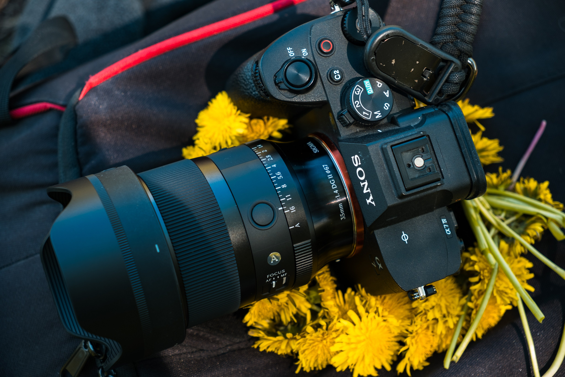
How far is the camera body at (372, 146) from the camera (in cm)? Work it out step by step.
Edges: (300, 25), (457, 270)
Actual span ≈ 13.8 cm
Apparent span = √((457 − 300)² + (270 − 25)²) = 291 px
Focal length ≈ 1180 px
Depth = focal length × actual span / apparent span = 1180 × 13.8 / 291 = 56.0 cm
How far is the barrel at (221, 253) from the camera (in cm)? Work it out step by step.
Edges: (49, 283), (350, 179)
Actual span ≈ 14.6 cm
Apparent span = √((350 − 49)² + (283 − 179)²) = 318 px
Depth = focal length × actual span / apparent span = 1180 × 14.6 / 318 = 54.2 cm
